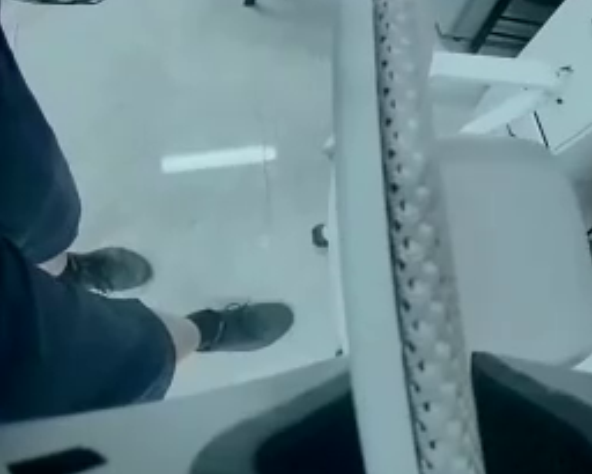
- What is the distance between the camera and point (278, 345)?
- Roughly 32.8 inches from the viewpoint.
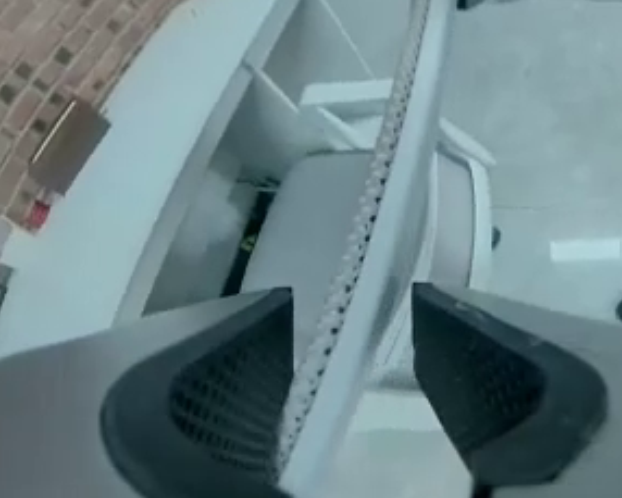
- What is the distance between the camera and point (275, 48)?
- Roughly 33.1 inches from the viewpoint.
